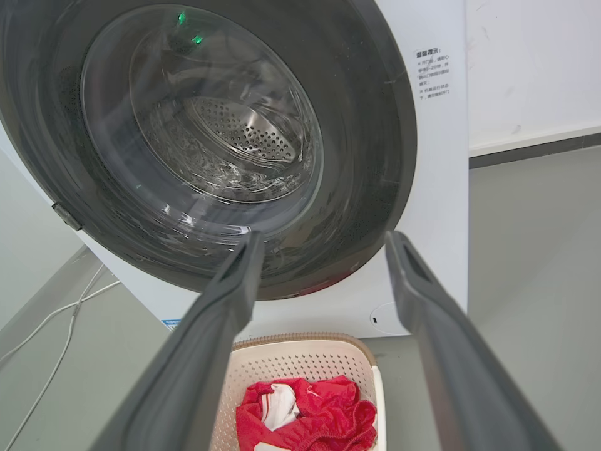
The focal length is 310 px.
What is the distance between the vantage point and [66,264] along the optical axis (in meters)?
1.281

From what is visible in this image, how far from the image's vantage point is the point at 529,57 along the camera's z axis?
742 mm

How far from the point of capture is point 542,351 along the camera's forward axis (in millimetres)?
515

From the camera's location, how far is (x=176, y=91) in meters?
0.393

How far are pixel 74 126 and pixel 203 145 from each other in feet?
0.504

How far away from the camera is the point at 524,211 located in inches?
30.13

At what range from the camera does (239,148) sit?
1.455 feet

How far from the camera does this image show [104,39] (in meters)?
0.326

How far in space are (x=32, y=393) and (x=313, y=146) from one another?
1072mm

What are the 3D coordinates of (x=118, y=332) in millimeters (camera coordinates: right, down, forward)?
(-549, 324, 948)

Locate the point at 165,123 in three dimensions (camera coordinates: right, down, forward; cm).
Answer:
(-18.3, -13.9, 42.2)

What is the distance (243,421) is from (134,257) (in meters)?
0.347

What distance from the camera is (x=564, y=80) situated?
76.0cm

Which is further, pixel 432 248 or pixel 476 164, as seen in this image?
pixel 476 164

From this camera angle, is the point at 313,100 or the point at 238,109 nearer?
the point at 313,100

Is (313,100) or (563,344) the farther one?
(563,344)

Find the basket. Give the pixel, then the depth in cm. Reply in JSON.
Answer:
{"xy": [302, 361], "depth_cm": 56.6}

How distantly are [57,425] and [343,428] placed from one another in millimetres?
737
